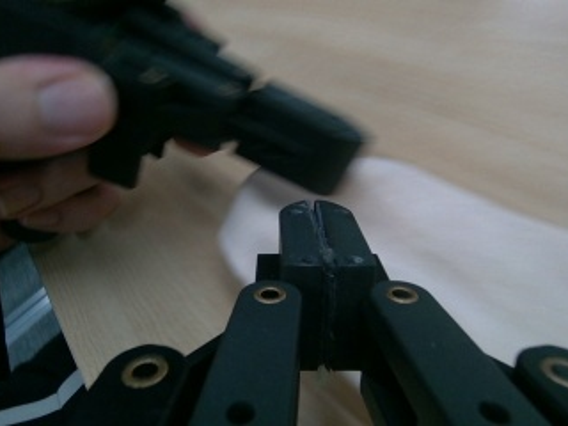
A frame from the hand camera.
Query: camera to pixel x=359, y=283 distance pls
A: 192 mm
B: 308 mm
C: 74 mm
D: 119 mm
Result: C
Query: camera to pixel x=25, y=107 distance pls
A: 144 mm
B: 96 mm
C: 43 mm
D: 65 mm
Result: B
Query: camera to pixel x=267, y=137 distance pls
A: 129 mm
B: 231 mm
C: 72 mm
D: 414 mm
Result: A
